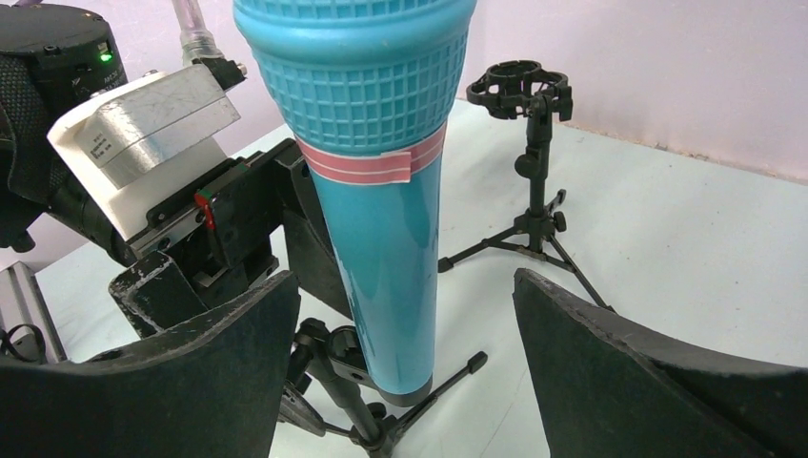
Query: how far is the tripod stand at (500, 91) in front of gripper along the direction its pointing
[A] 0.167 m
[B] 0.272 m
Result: [B] 0.272 m
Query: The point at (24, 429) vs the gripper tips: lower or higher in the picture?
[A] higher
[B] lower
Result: [B] lower
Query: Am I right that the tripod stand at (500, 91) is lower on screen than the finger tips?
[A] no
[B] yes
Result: [A] no
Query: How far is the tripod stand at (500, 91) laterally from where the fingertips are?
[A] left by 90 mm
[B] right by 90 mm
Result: [B] right by 90 mm
